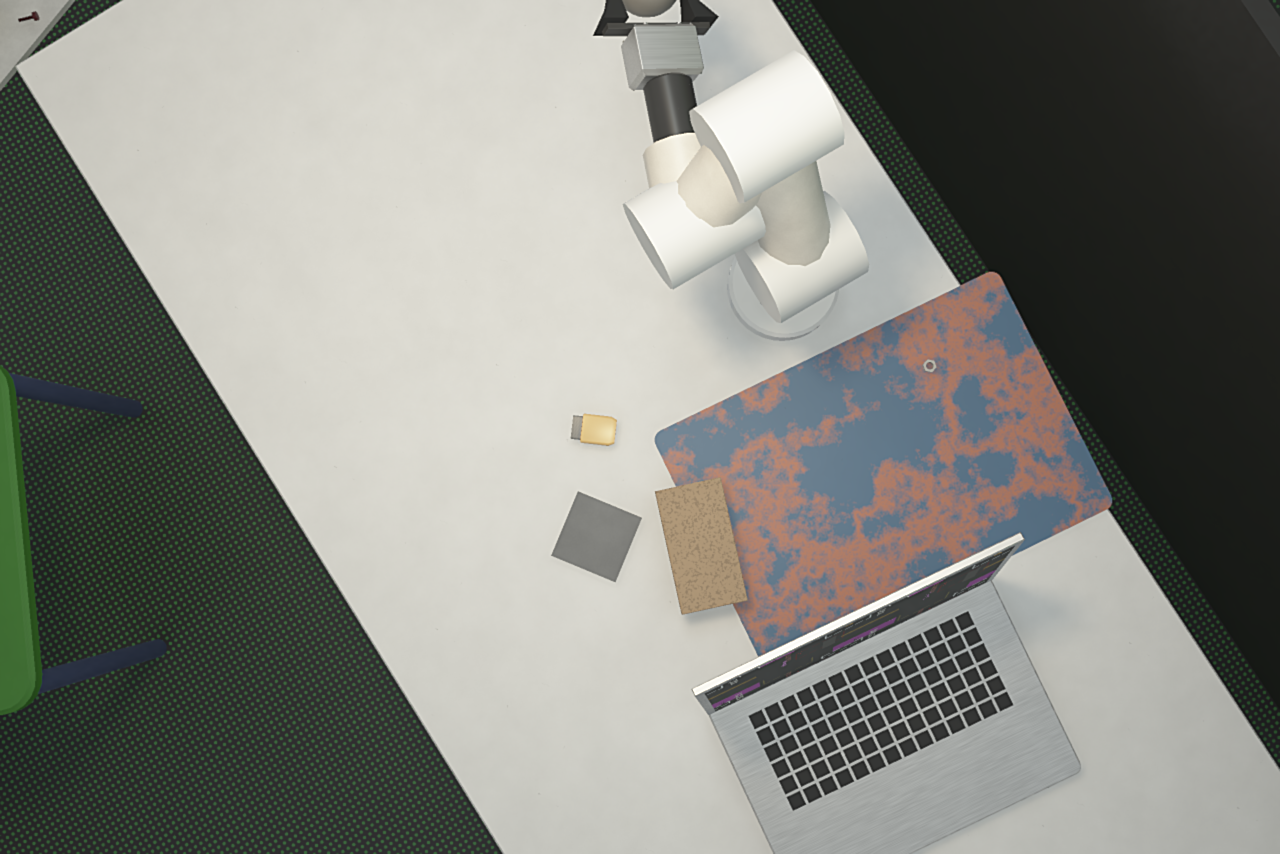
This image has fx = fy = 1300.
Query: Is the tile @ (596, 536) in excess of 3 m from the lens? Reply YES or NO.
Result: NO
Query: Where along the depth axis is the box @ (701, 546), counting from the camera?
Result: About 1.39 m
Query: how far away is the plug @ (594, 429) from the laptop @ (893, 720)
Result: About 0.45 m
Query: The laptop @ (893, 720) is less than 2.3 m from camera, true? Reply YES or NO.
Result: YES
